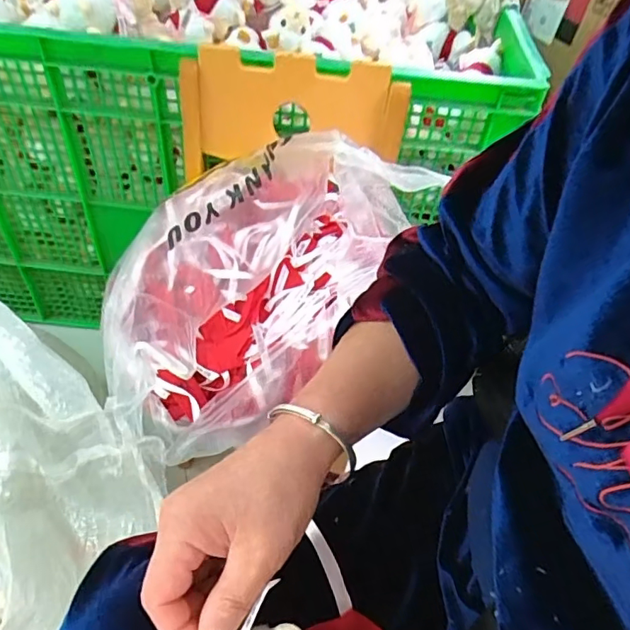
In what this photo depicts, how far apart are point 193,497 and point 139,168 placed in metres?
0.686

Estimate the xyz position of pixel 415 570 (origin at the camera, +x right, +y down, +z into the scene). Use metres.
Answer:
(0.071, 0.182, 0.353)

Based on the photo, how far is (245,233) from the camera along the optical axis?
27.73 inches

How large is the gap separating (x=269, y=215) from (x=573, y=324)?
19.49 inches

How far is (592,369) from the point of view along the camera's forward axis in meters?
0.261

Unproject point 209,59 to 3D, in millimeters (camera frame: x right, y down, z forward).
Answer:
(-127, -294, 682)

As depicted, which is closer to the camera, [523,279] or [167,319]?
[523,279]

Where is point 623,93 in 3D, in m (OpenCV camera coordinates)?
(0.136, -0.095, 0.258)

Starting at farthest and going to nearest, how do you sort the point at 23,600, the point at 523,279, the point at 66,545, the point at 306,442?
the point at 66,545, the point at 23,600, the point at 523,279, the point at 306,442

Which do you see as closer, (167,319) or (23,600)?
(23,600)

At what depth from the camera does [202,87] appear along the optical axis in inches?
28.47

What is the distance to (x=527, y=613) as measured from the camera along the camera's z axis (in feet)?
0.925

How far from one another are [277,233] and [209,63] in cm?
21.2

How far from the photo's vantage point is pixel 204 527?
0.255m

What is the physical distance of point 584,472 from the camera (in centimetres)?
25.9

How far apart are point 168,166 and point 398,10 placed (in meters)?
0.549

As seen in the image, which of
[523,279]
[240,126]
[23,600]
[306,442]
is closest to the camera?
[306,442]

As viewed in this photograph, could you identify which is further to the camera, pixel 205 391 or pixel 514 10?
pixel 514 10

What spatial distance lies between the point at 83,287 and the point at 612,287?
0.942m

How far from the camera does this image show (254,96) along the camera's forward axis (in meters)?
0.760

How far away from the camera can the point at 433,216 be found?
2.859 feet

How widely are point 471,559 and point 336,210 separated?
48.4 cm

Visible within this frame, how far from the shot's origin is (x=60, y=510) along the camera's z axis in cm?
69.3
